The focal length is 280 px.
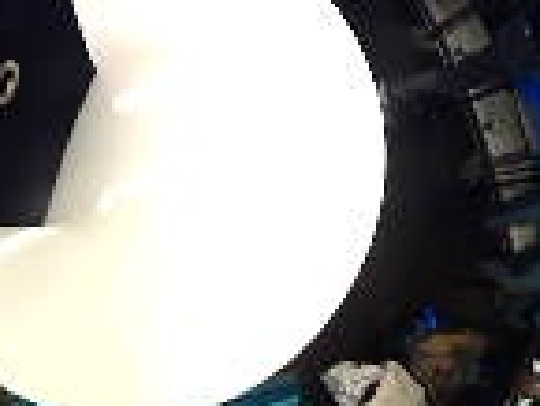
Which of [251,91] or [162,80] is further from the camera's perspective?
[251,91]

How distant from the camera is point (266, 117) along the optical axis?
0.50 metres

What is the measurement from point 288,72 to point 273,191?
0.24 m

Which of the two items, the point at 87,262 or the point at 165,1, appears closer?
the point at 87,262

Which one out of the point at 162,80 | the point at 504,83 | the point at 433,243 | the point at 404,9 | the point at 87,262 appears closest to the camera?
the point at 87,262

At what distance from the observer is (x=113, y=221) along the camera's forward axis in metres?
0.40

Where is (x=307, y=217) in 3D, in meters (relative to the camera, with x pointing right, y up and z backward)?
(0.068, -0.028, -0.511)

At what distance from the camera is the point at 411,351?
1044 mm

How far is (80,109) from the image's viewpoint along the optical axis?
0.39 metres

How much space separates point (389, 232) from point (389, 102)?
826mm

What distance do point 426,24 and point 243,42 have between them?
2.36 metres

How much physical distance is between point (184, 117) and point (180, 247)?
216 mm

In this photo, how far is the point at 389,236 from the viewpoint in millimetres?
1457

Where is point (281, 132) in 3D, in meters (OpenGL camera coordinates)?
(0.020, 0.131, -0.505)

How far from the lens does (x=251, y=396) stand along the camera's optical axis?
50.5 cm

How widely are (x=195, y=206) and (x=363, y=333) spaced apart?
4.131ft

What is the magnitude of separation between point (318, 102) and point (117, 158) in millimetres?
390

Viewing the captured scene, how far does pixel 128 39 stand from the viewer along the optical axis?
42.1cm

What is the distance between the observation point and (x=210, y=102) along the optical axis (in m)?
0.47

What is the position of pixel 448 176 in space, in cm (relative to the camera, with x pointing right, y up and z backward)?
(123.8, 15.8, -169.5)

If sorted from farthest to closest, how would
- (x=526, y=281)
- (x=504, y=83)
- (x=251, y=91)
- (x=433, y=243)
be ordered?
1. (x=433, y=243)
2. (x=504, y=83)
3. (x=526, y=281)
4. (x=251, y=91)

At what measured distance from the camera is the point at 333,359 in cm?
126.1

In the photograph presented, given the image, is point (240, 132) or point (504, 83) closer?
point (240, 132)
